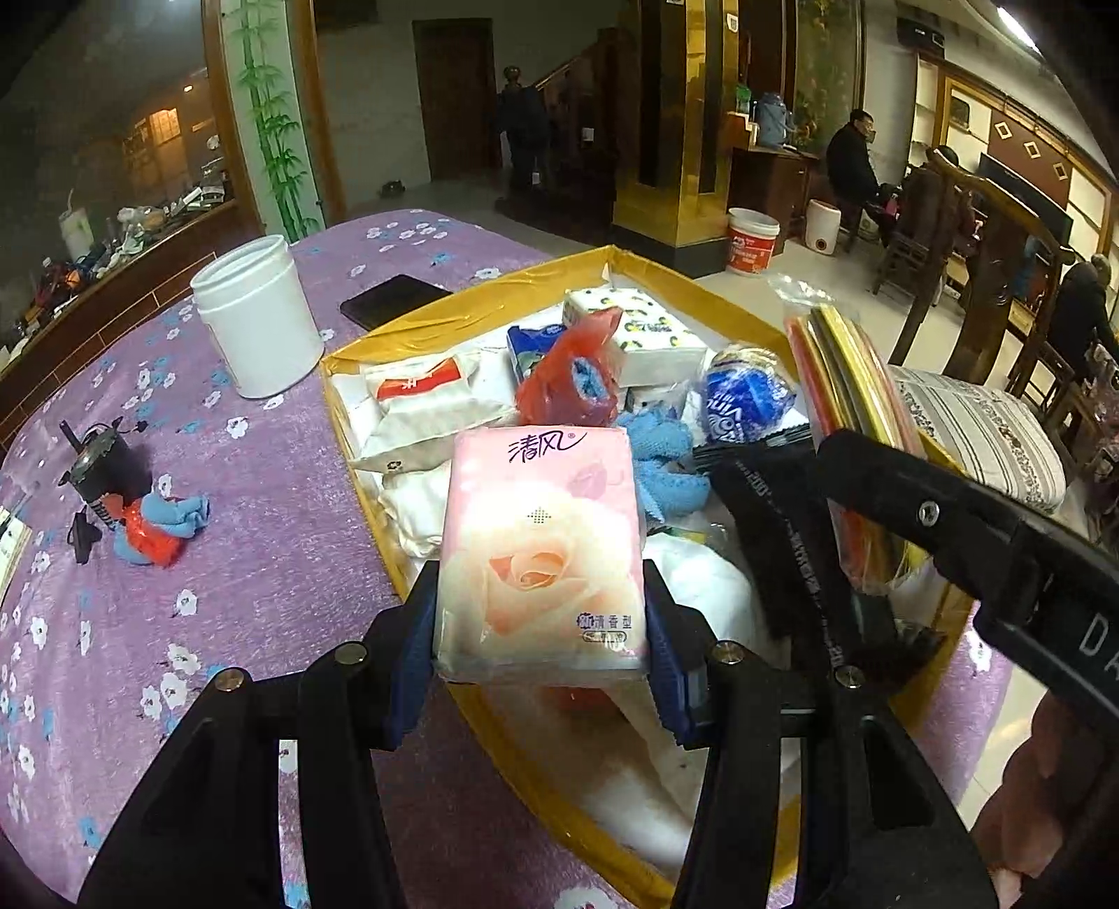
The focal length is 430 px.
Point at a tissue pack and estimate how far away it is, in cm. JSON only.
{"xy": [542, 591], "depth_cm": 9.6}
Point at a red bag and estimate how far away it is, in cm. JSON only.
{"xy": [550, 399], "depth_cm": 15.4}
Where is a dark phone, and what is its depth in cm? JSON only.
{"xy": [394, 298], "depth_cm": 34.8}
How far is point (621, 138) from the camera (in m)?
1.585
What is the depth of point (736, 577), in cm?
12.6
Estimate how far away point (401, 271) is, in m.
0.396
